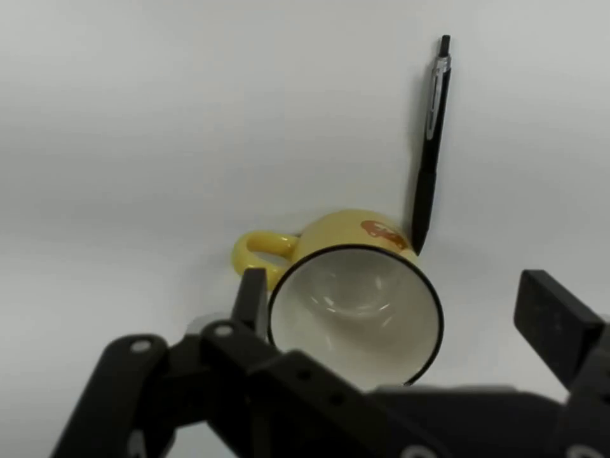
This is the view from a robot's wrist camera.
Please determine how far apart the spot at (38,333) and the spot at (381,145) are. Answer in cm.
approx. 30.6 centimetres
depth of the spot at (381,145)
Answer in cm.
approx. 29.9 centimetres
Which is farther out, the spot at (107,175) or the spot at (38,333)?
the spot at (38,333)
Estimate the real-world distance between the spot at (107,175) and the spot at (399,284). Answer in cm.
approx. 21.2 centimetres
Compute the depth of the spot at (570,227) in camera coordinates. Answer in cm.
approx. 30.6 centimetres
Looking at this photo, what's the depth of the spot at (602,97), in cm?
approx. 27.7 centimetres
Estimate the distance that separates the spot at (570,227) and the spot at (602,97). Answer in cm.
approx. 8.2 centimetres
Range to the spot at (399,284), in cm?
approx. 30.4 centimetres
